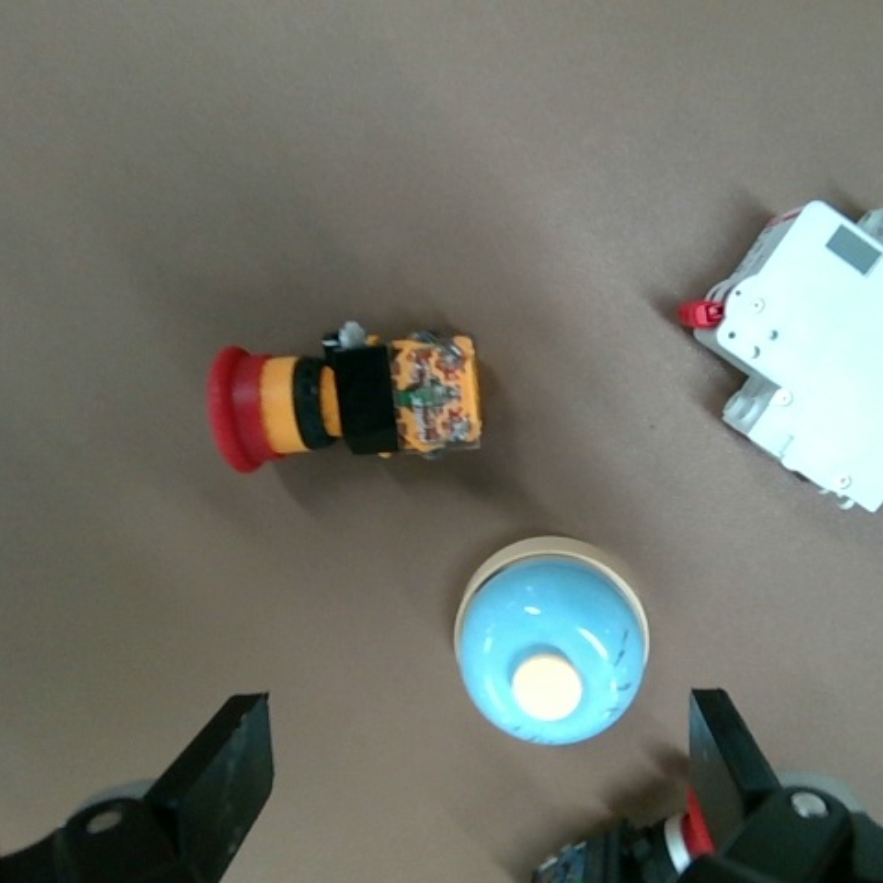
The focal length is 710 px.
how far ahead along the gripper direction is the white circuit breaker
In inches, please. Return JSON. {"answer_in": 1.3}
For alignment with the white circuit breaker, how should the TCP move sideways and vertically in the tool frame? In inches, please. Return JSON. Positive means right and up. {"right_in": 3.8, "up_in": 3.5}
